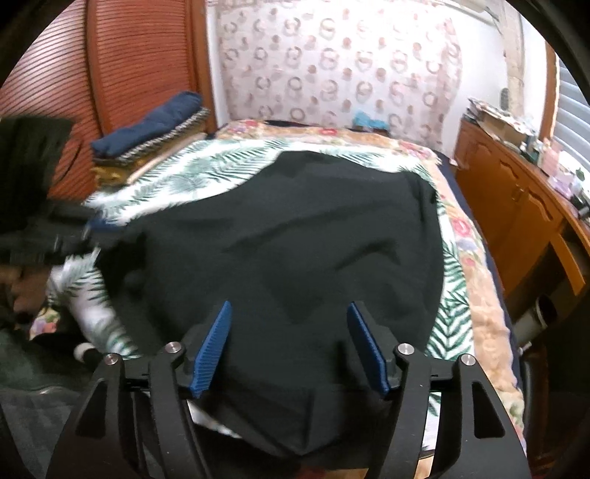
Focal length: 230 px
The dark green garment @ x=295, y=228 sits 0.20 m from the camera.
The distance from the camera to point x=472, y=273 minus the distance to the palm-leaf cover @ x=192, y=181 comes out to 0.14 m.
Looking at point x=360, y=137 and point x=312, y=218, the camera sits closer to point x=312, y=218.
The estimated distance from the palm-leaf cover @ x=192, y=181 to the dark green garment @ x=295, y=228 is 0.24 m.
